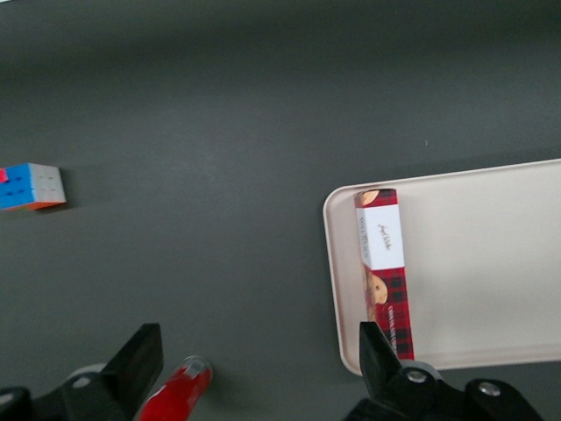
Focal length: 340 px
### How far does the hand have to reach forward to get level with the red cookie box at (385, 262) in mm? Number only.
206

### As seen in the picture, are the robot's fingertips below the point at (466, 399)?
no

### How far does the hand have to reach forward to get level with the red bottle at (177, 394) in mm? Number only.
228

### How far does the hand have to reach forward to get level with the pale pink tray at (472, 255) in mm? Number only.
283

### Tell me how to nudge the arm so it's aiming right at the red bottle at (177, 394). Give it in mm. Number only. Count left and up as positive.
(119, -212)

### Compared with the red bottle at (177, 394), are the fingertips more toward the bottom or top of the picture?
top

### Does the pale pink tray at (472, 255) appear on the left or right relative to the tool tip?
right

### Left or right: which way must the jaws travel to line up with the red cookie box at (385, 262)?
right

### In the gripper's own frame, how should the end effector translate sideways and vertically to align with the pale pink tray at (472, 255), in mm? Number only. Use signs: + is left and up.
(-268, -50)

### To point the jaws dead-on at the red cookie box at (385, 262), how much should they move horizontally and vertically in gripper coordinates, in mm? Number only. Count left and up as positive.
(-125, -34)

